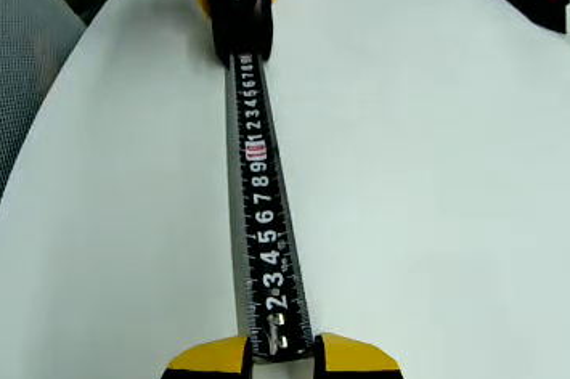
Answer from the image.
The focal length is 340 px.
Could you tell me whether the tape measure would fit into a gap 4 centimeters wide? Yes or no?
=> Yes
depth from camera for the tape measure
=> Around 11.8 centimeters
